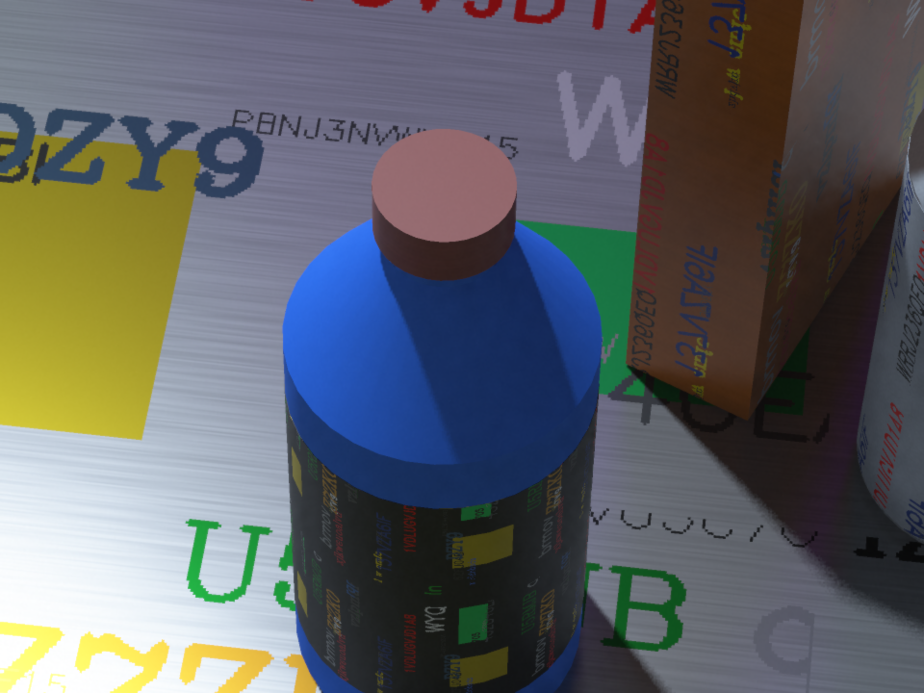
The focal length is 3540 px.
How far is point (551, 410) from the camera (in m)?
0.76
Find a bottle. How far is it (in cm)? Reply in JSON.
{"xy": [441, 436], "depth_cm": 74.8}
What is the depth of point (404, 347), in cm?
74.3
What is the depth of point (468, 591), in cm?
79.2
